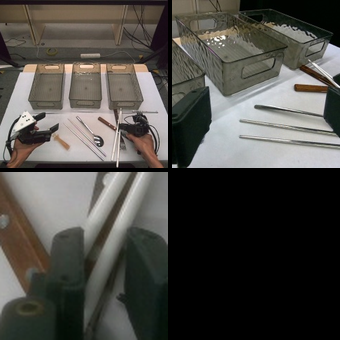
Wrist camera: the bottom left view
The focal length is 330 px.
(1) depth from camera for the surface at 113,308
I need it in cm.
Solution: approx. 9.8 centimetres
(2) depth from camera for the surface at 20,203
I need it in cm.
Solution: approx. 14.4 centimetres
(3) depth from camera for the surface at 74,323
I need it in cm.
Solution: approx. 7.1 centimetres
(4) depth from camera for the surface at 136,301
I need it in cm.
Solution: approx. 8.2 centimetres
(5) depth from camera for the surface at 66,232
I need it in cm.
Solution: approx. 9.5 centimetres
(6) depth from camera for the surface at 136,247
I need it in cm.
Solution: approx. 8.3 centimetres
